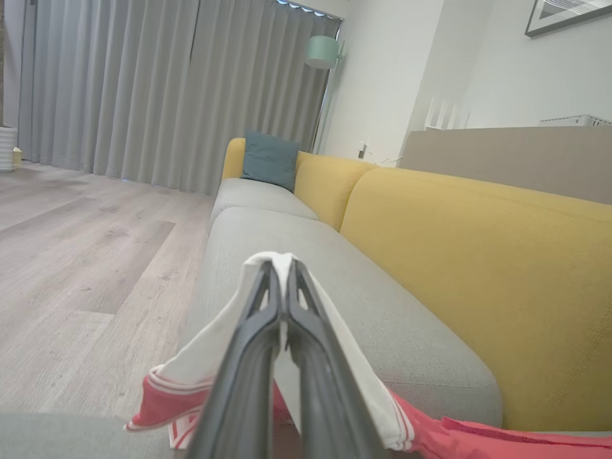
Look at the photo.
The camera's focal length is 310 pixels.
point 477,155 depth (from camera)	4.1 feet.
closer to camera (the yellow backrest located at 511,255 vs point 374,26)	The yellow backrest located at 511,255.
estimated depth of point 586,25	3.9 feet.
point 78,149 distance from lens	9.9 feet.
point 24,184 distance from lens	7.1 feet.
